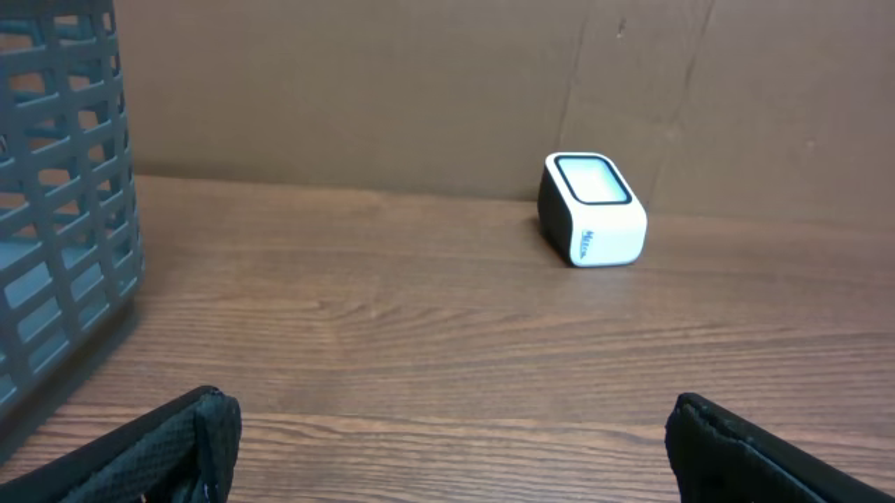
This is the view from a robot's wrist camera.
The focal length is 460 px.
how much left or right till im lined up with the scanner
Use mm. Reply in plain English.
Centering the tool tip on the scanner calls for a sideways translation of 151 mm right.

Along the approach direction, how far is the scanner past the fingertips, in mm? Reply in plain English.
The fingertips would draw level with the scanner after a forward move of 373 mm.

